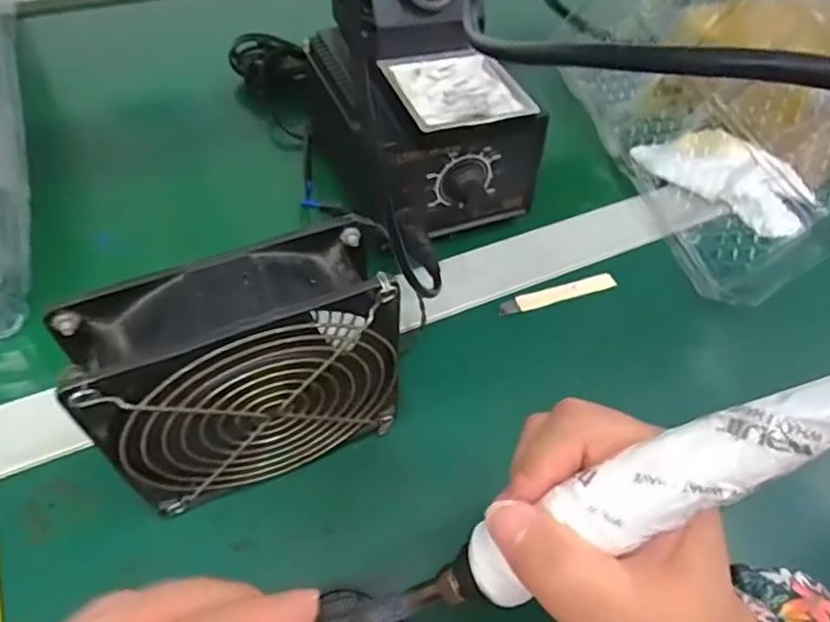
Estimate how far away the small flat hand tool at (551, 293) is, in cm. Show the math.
Edge pixels: (499, 309), (614, 279)
True size across the line of sight ≈ 7.7 cm
Size in the image = √((614 - 499)² + (309 - 279)²) = 119 px
Focal length ≈ 600 px
Distance from the camera = focal length · true size / size in the image = 600 · 7.7 / 119 = 38.8 cm
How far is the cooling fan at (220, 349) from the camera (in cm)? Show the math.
Edge pixels: (59, 403), (397, 291)
True size across the line of sight ≈ 15.5 cm
Size in the image = √((397 - 59)² + (403 - 291)²) = 356 px
Distance from the camera = focal length · true size / size in the image = 600 · 15.5 / 356 = 26.1 cm
